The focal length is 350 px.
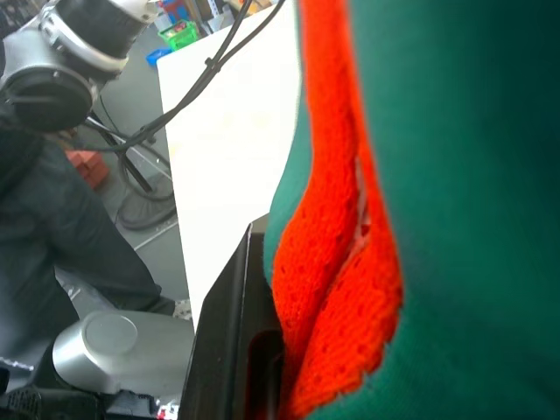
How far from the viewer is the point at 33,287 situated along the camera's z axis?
1.938 ft

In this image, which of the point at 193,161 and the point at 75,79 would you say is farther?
the point at 193,161

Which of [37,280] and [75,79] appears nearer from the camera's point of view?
[75,79]

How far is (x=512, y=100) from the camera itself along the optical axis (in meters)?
0.046

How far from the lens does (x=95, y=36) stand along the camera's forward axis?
0.241 metres

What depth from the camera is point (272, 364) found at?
0.200 ft

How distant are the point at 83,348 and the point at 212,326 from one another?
0.342 metres

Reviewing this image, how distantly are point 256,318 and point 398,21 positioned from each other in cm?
5.1

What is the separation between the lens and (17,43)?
0.787 ft

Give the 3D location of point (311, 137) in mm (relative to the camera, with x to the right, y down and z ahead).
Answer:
(6, -12, 59)

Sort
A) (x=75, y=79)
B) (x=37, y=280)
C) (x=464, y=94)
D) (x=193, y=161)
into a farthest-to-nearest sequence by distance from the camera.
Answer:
(x=37, y=280)
(x=193, y=161)
(x=75, y=79)
(x=464, y=94)

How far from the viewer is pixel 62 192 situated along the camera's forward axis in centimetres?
66.1

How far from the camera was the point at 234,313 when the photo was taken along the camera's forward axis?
6.2cm

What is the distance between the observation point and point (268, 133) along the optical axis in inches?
14.67

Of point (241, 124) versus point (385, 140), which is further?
point (241, 124)

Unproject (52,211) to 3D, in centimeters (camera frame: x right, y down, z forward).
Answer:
(-41.8, 0.3, 64.2)

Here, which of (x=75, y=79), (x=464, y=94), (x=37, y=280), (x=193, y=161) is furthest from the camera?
(x=37, y=280)

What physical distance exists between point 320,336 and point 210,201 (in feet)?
0.914

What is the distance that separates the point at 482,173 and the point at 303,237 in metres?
0.028

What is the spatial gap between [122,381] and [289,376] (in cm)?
36.0

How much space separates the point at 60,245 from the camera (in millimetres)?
677

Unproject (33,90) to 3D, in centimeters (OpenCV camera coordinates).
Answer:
(-17.1, -8.4, 24.1)

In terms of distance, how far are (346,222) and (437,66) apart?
0.084 feet
